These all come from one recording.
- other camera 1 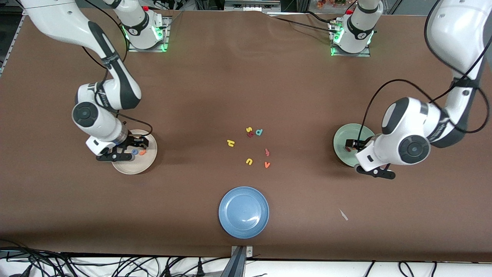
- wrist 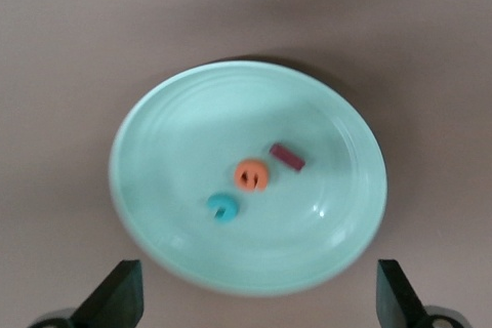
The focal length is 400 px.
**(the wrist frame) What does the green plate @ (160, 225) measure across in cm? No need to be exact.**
20 cm

